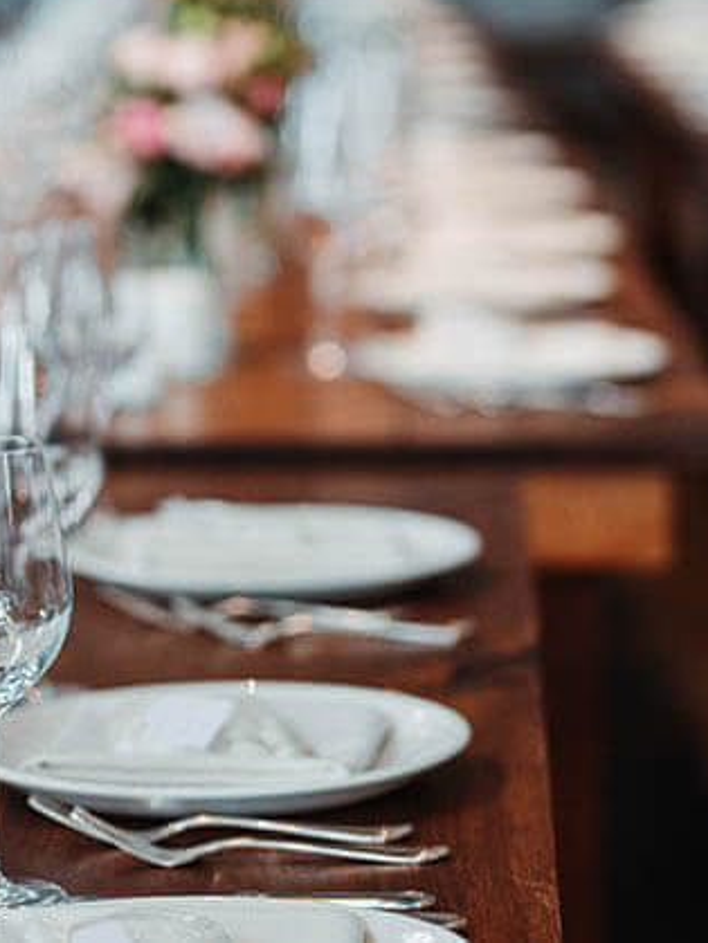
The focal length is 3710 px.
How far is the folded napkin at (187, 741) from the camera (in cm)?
173.0
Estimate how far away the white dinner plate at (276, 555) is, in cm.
221.0
